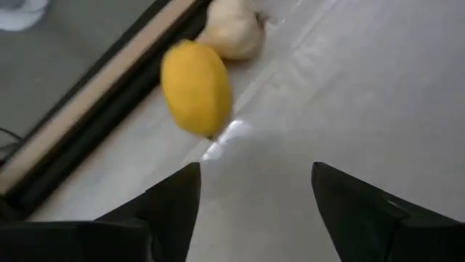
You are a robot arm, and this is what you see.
| fingertip line-up move for the yellow fruit seen at <196, 86> | Left: 0.04 m and up: 0.03 m. |
| Euclidean distance to the whitish bulb seen at <233, 33> from fingertips | 0.10 m. |
| the yellow fruit seen at <196, 86> ahead of fingertips along the gripper's pointing direction | 0.06 m. |
